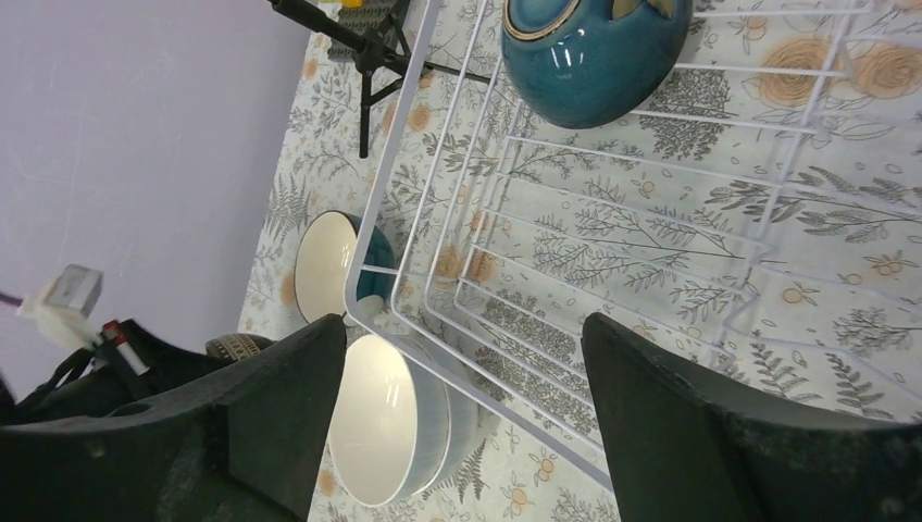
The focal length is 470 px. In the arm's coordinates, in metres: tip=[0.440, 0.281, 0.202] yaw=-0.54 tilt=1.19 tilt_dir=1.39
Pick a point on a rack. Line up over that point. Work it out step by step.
Rack: at (503, 301)
Where the gripper would land: (674, 336)
Gap right in the picture ≈ -0.132 m
Gap up in the picture ≈ 0.031 m
Picture right, in the arm's axes = (cos(yaw), sin(yaw)) = (cos(-0.54), sin(-0.54)) = (0.858, -0.514)
Picture up, in the arm's axes = (-sin(yaw), cos(yaw)) = (0.514, 0.858)
Move = gap right × picture right + gap up × picture up = -0.132 × (0.858, -0.514) + 0.031 × (0.514, 0.858) = (-0.097, 0.094) m
New position = tip + move = (0.440, 0.281) + (-0.097, 0.094) = (0.343, 0.375) m
Length of the move = √((-0.097)² + 0.094²) = 0.135 m
Lined up already (within 0.02 m)? 0.135 ≥ 0.02, so no
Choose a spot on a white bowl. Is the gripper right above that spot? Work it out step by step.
White bowl: at (388, 424)
Where the gripper would land: (674, 336)
Gap right in the picture ≈ -0.208 m
Gap up in the picture ≈ -0.067 m
Picture right, in the arm's axes = (cos(yaw), sin(yaw)) = (cos(-0.54), sin(-0.54)) = (0.858, -0.514)
Picture up, in the arm's axes = (-sin(yaw), cos(yaw)) = (0.514, 0.858)
Move = gap right × picture right + gap up × picture up = -0.208 × (0.858, -0.514) + (-0.067) × (0.514, 0.858) = (-0.213, 0.049) m
New position = tip + move = (0.440, 0.281) + (-0.213, 0.049) = (0.227, 0.330) m
Length of the move = √((-0.213)² + 0.049²) = 0.219 m
Lined up (within 0.02 m)? 0.219 ≥ 0.02, so no
